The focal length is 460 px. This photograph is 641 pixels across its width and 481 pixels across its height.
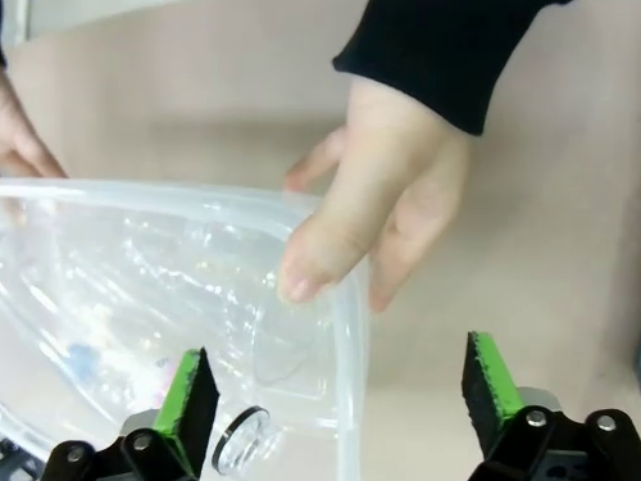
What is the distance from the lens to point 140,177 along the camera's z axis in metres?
0.434

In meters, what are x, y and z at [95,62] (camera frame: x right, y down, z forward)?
(-0.232, -0.184, 0.418)

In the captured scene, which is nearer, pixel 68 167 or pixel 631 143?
pixel 631 143

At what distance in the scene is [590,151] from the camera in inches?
11.64

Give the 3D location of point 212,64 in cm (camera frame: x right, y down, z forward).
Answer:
(-9.4, -15.2, 37.8)

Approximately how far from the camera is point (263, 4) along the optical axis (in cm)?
34.8

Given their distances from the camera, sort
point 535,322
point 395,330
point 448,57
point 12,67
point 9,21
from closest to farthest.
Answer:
point 448,57 → point 535,322 → point 395,330 → point 12,67 → point 9,21

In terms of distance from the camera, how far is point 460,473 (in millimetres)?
400

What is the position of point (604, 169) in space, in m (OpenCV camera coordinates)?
(0.208, -0.052, 0.295)

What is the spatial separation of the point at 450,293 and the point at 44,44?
0.506 m

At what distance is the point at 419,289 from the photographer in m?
0.368

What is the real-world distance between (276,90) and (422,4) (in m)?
0.223

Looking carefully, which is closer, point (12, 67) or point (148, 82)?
point (148, 82)

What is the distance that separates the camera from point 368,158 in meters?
0.164

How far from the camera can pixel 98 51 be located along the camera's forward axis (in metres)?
0.415

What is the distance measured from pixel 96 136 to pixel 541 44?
0.422 metres

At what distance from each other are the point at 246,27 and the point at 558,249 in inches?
12.04

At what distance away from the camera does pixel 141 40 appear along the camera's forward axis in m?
0.395

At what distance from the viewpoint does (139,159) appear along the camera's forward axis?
16.91 inches

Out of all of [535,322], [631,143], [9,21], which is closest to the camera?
[631,143]

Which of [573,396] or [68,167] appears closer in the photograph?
[573,396]

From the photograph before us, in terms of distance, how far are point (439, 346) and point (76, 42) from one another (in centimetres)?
47.3

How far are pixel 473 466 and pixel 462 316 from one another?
0.161 m
